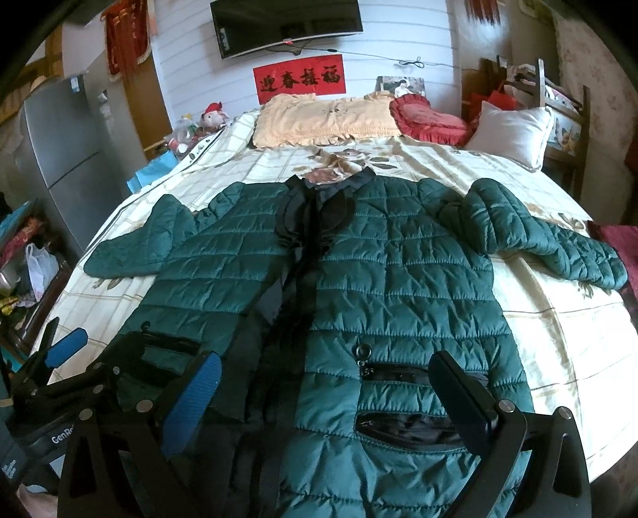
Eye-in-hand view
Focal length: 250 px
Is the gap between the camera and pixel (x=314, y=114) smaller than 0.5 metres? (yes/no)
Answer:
no
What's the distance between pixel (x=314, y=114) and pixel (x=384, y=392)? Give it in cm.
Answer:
around 112.7 centimetres
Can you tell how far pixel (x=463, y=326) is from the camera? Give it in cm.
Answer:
around 19.1 centimetres
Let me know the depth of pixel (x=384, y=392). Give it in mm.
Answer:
around 165 millimetres
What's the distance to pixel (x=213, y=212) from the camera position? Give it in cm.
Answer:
around 41.4 centimetres
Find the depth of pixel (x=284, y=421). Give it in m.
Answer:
around 0.155 metres
